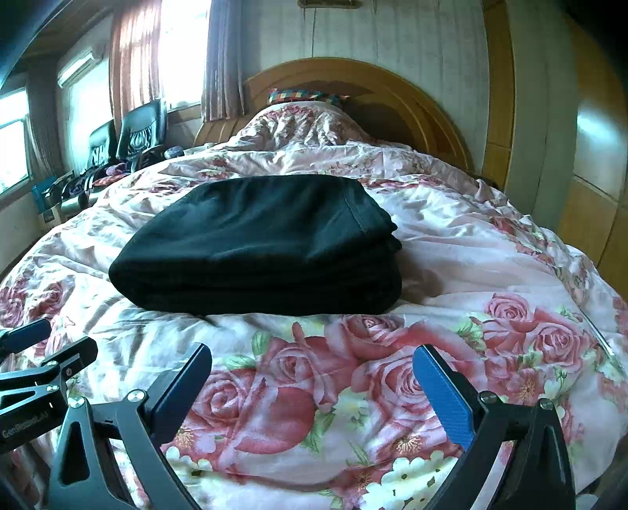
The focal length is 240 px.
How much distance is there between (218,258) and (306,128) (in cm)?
124.6

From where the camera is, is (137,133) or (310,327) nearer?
(310,327)

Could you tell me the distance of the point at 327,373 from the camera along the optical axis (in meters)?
0.16

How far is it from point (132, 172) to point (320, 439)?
1.83 m

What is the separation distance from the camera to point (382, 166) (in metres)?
0.61

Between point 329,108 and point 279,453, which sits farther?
point 329,108

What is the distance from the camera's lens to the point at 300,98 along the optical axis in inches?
49.85

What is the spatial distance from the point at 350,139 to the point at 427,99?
852 mm

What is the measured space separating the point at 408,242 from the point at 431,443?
24.2 cm

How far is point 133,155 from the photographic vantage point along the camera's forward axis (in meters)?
1.51

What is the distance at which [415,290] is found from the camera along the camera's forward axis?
0.790 ft

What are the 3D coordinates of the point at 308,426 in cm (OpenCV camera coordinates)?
(-0.2, 9.6, 13.1)

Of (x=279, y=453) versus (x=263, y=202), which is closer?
(x=279, y=453)

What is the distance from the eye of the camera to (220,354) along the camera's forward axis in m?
0.16

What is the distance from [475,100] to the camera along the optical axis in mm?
1216

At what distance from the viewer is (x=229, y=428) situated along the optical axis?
0.411 feet

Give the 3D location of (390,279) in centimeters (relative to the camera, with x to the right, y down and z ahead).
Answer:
(7.0, 0.5, 20.8)

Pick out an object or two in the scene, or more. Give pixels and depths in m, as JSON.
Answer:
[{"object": "curved wooden headboard", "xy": [392, 90], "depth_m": 1.298}, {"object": "pink quilt", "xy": [451, 251], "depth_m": 0.265}]
